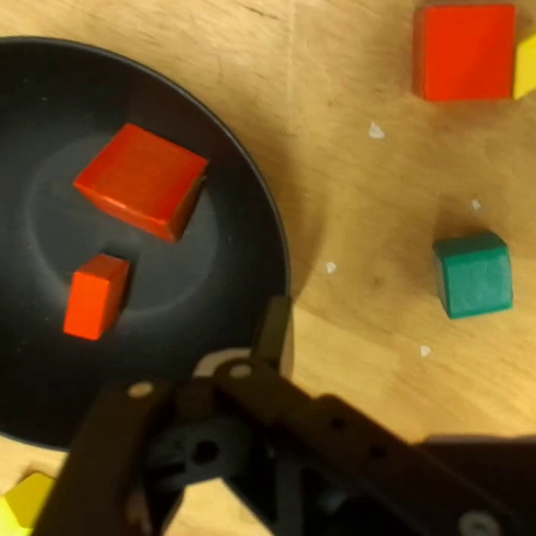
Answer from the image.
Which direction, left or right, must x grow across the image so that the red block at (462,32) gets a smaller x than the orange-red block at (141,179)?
left
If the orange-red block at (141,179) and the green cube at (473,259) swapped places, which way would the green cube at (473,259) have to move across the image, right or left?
left
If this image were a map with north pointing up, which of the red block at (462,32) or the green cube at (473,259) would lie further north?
the red block
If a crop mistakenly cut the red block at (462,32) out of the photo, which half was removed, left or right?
right
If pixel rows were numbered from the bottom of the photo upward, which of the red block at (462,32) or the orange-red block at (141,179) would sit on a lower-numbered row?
the orange-red block
